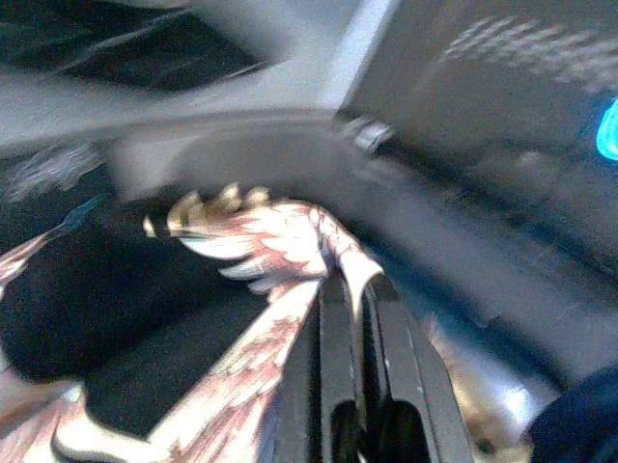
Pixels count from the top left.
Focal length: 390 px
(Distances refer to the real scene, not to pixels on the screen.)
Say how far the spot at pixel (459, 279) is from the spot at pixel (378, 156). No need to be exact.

7 inches

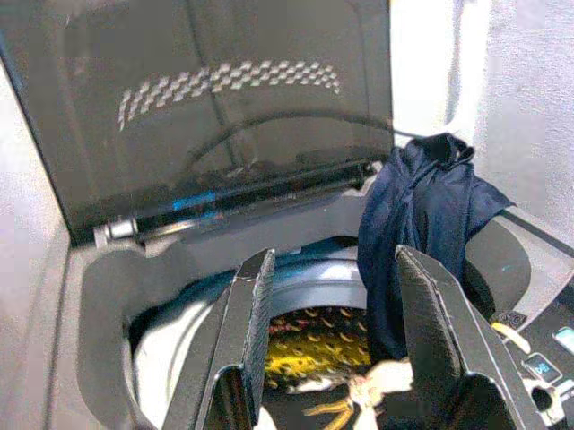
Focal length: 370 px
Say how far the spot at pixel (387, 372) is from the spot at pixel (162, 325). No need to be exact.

13 inches

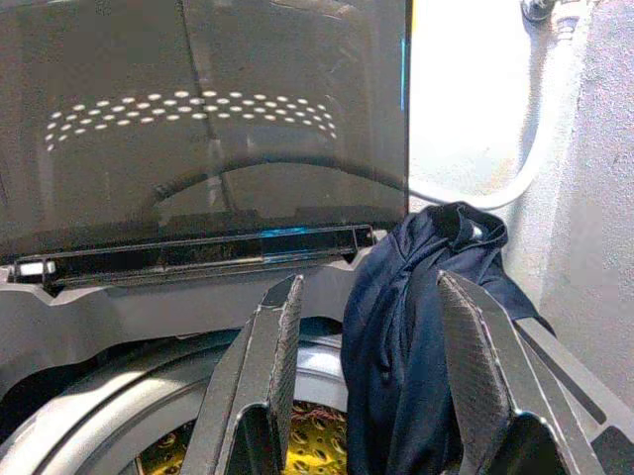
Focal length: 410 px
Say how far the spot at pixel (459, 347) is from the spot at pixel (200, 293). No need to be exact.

14 inches

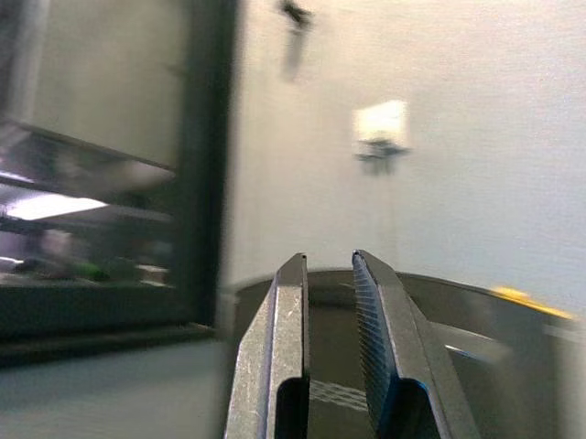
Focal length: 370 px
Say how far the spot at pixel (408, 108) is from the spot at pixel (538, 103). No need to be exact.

7 inches

